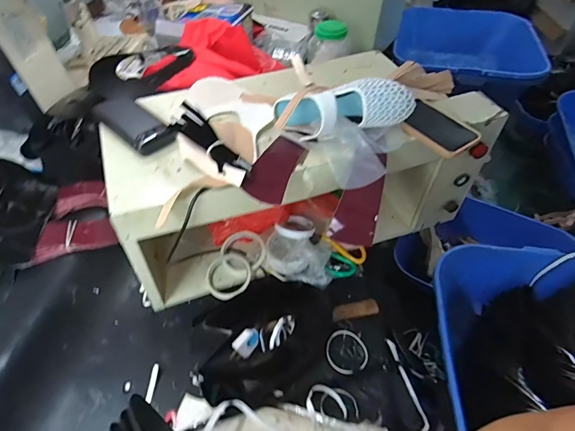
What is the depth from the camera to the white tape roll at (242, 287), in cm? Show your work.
Opposite edges: (229, 253), (229, 299)
True size across the view ≈ 9.3 cm
Size in the image = 299 - 253 = 46 px
Focal length ≈ 390 px
Depth = focal length · true size / size in the image = 390 · 9.3 / 46 = 78.8 cm
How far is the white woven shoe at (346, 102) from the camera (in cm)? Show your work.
Opposite edges: (277, 117), (413, 94)
True size across the view ≈ 21.8 cm
Size in the image = √((413 - 277)² + (117 - 94)²) = 138 px
Depth = focal length · true size / size in the image = 390 · 21.8 / 138 = 61.6 cm
